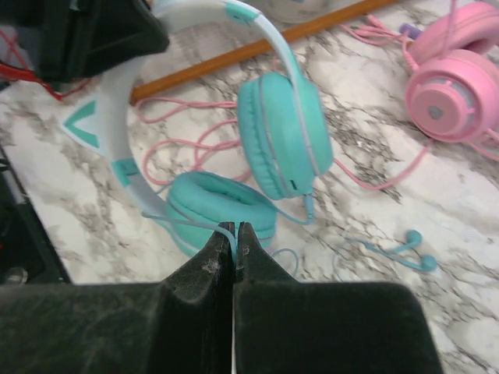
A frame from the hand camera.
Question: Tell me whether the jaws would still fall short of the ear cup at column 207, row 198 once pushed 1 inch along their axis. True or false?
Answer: True.

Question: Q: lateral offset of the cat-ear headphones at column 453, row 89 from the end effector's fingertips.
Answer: Right by 8.6 inches.

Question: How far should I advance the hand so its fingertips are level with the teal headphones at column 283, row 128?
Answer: 2.9 inches.

